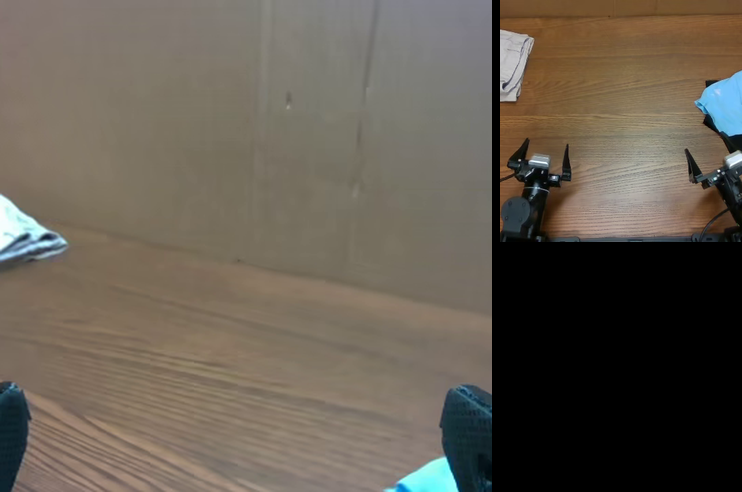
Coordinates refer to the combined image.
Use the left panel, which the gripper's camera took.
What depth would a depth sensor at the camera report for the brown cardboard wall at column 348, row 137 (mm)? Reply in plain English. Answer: Looking through the camera, the brown cardboard wall at column 348, row 137 is about 594 millimetres away.
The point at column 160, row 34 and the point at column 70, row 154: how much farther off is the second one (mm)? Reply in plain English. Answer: Relative to the point at column 160, row 34, the point at column 70, row 154 is further back by 143 millimetres.
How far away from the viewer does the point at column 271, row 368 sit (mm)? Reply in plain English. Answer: The range from the camera to the point at column 271, row 368 is 456 millimetres.
